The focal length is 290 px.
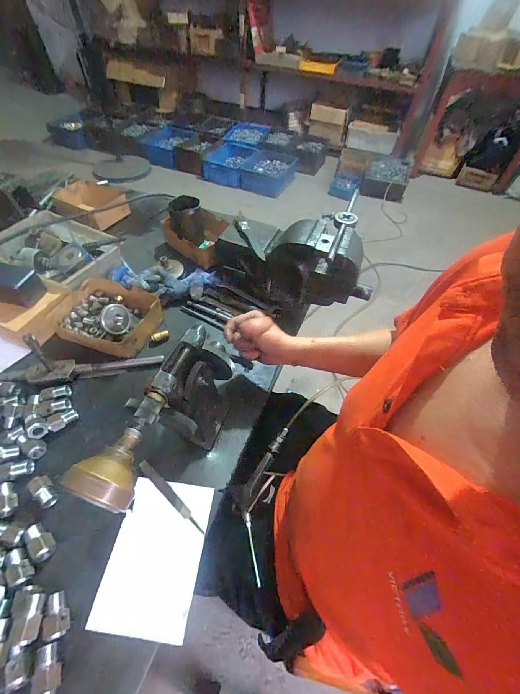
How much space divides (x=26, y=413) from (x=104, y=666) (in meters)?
0.339

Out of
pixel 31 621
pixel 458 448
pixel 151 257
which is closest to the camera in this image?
pixel 458 448

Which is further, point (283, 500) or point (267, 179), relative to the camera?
point (267, 179)

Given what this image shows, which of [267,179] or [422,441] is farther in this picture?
[267,179]

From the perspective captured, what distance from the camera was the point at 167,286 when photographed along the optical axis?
622 mm

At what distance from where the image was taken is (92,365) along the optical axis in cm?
52.0

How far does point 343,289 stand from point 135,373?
1.474 feet

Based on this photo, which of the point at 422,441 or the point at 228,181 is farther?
the point at 228,181

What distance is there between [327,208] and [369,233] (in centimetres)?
67.1

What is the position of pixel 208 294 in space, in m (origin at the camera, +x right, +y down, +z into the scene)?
(-0.114, -0.116, 0.651)

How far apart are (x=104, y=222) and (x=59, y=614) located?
791 mm

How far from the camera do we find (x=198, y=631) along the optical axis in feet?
2.483

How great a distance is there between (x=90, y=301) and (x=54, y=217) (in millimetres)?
273

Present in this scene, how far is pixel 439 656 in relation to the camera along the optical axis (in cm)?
16.6

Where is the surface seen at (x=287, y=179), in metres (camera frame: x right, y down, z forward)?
(0.234, -1.411, 2.470)

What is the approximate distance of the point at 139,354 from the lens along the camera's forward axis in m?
0.542

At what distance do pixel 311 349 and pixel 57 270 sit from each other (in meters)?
0.580

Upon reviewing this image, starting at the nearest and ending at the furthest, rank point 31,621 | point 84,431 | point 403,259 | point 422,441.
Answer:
point 422,441 < point 31,621 < point 84,431 < point 403,259

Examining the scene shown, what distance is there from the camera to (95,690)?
0.306 m

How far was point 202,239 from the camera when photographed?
766 mm

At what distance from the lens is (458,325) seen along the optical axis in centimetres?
20.8

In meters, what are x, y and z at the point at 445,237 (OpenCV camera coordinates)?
(1.251, -0.736, 1.977)

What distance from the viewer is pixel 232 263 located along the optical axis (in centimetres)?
64.2
